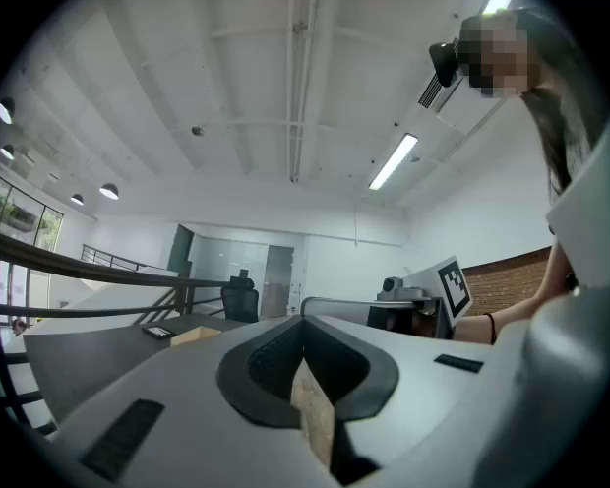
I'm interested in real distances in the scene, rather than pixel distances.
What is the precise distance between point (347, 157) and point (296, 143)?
106.9 centimetres

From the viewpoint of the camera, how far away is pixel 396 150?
165.2cm

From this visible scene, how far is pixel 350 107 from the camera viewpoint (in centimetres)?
173.4

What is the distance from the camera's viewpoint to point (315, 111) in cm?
169.1

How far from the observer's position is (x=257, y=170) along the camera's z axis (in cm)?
332.5

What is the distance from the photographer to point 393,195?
335.8cm

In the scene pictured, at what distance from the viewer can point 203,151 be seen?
8.646ft

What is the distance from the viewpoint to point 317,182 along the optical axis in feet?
11.205

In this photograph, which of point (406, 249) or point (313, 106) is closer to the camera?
point (313, 106)

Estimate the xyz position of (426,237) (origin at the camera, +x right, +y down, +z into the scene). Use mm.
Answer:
(2749, -142, 2832)

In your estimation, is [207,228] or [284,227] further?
[207,228]

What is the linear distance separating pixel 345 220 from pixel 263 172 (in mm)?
2299

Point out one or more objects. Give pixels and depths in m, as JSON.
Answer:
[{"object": "container", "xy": [196, 335], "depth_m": 0.519}]

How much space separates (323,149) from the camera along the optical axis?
2.533 meters

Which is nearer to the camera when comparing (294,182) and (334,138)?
(334,138)

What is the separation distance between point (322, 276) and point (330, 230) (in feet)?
3.294

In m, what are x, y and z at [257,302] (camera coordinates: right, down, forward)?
(-0.639, 0.790, 1.871)

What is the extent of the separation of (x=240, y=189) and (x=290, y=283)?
10.528 ft
